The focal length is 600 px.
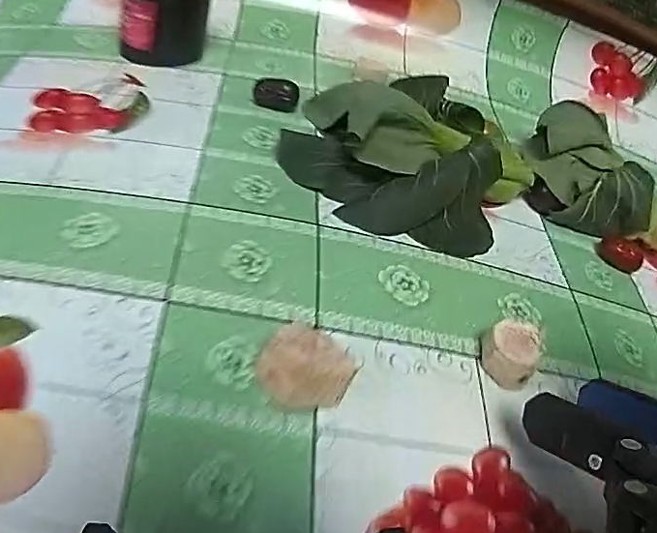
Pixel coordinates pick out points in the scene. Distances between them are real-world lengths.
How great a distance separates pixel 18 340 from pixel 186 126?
0.162m

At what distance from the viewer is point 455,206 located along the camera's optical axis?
30.0 cm

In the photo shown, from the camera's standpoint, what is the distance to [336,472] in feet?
0.610

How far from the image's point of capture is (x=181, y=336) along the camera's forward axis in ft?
0.687

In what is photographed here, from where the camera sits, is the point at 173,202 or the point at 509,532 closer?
the point at 509,532

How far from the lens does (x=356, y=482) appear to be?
0.185 meters

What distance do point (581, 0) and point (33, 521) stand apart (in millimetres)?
1323

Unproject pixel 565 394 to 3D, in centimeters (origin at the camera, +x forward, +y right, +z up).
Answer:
(24.0, 10.4, -5.0)

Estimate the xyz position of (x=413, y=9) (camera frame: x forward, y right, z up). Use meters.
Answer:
(0.440, 0.071, 0.206)

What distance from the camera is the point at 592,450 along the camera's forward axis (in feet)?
0.547

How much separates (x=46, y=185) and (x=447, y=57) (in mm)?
323

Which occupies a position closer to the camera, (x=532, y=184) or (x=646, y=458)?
(x=646, y=458)

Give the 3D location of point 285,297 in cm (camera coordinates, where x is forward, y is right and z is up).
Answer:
(23.6, -1.7, -1.2)

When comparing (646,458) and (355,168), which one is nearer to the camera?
(646,458)

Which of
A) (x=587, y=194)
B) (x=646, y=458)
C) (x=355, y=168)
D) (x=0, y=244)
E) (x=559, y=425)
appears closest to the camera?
(x=646, y=458)

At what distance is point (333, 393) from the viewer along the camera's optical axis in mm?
199

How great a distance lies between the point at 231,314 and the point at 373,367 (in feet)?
0.186

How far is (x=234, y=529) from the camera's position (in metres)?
0.163

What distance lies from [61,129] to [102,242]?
0.096 m

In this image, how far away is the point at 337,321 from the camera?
0.234 m

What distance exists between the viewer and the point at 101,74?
0.340m

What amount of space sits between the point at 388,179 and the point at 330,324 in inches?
3.72

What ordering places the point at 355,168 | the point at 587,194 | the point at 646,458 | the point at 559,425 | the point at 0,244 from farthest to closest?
1. the point at 587,194
2. the point at 355,168
3. the point at 0,244
4. the point at 559,425
5. the point at 646,458
